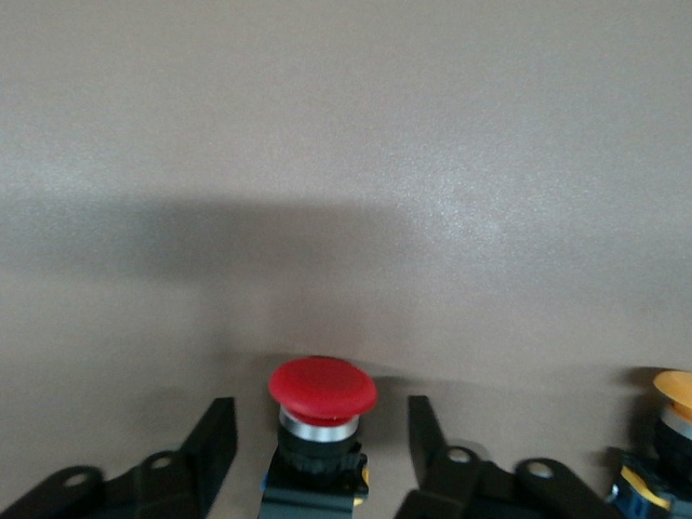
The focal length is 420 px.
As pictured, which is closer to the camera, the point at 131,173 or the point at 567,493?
the point at 567,493

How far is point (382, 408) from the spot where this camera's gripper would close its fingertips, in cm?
2.5

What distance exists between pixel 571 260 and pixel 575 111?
2.21 inches

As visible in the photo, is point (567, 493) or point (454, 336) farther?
point (454, 336)

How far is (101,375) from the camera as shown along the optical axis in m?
0.17

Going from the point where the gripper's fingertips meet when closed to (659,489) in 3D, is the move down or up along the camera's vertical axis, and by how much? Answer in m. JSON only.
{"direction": "down", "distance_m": 0.023}

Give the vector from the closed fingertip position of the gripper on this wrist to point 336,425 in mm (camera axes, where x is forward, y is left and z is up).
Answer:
(-21, -7, 4)

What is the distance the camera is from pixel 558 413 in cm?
17.0

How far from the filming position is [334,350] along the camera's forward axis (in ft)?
0.55

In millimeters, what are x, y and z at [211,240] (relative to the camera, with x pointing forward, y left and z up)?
(162, 53, 8)

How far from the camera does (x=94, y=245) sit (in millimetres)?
162

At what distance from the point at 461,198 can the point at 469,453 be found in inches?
3.55

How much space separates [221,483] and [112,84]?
148 millimetres

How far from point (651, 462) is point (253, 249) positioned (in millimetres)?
176

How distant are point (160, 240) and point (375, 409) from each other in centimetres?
10.9

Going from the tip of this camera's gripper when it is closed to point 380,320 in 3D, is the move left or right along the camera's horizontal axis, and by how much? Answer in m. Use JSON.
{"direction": "right", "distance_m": 0.023}

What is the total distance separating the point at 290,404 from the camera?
0.464 ft

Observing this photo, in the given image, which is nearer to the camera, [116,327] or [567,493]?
[567,493]

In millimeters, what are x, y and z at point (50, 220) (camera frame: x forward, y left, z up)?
(161, 116, 16)

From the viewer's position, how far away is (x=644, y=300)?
0.16 metres

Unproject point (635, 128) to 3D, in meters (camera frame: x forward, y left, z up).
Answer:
(0.157, -0.109, 0.050)

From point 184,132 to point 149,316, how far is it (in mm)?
73

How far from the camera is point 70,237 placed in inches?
6.35

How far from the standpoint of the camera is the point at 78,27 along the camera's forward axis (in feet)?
0.50

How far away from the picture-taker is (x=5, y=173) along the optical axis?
0.520 ft
